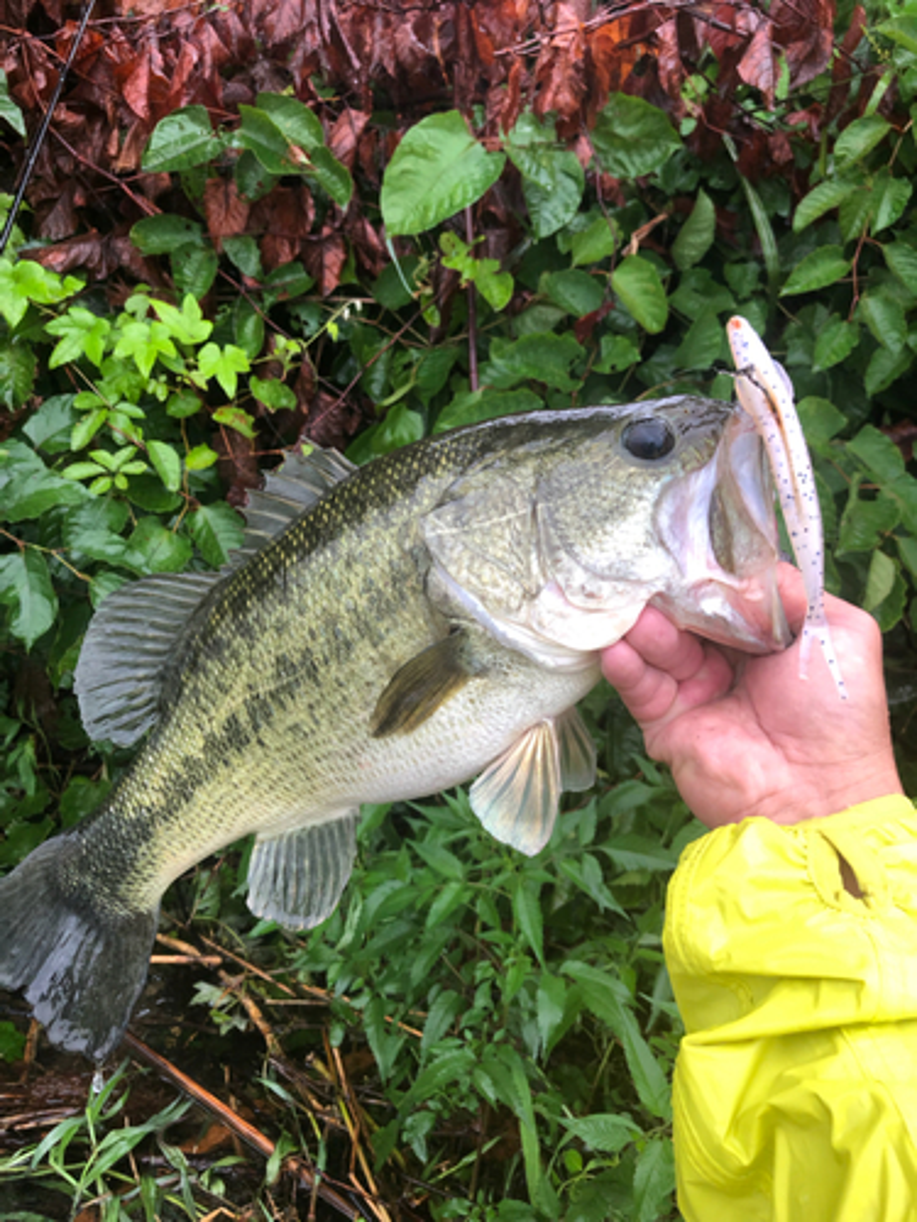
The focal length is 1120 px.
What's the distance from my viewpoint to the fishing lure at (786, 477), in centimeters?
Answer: Somewhere near 35 centimeters.
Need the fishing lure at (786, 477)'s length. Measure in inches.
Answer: I make the fishing lure at (786, 477) about 5 inches.
